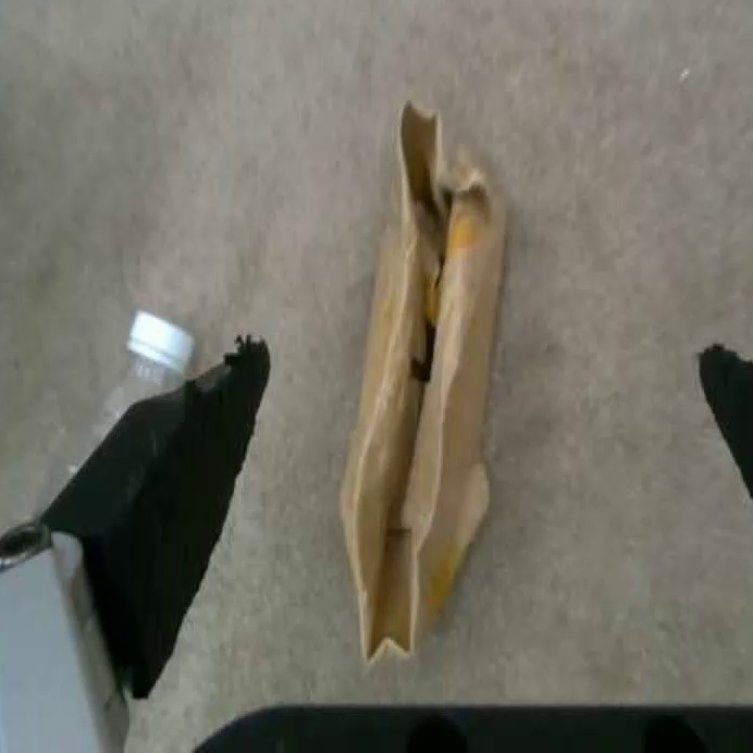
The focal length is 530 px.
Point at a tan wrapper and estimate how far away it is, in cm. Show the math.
Position in the image: (421, 404)
Opposite edges: (362, 377), (489, 397)
Span in pixels = sqrt((489 - 362)^2 + (397 - 377)^2) = 129 px
Actual span: about 6.6 cm
Depth = focal length * actual span / span in pixels = 530 * 6.6 / 129 = 27.1 cm
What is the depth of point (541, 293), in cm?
29.0
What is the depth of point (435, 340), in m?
0.258
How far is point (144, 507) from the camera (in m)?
0.075
